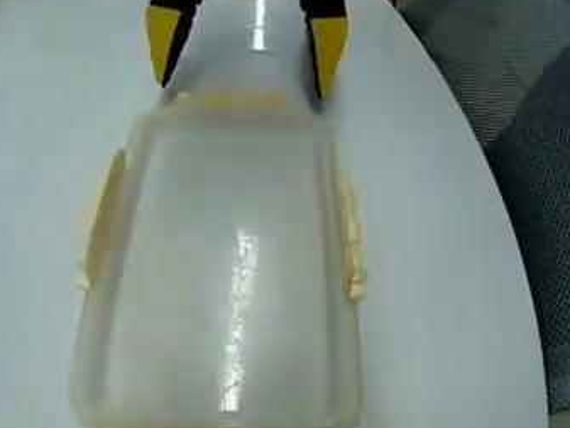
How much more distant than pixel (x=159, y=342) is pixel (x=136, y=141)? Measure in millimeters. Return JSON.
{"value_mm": 63}
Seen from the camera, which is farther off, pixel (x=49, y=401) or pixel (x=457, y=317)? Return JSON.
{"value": "pixel (x=457, y=317)"}
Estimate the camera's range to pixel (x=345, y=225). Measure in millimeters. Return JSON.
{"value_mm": 163}
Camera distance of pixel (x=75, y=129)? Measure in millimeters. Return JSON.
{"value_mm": 200}
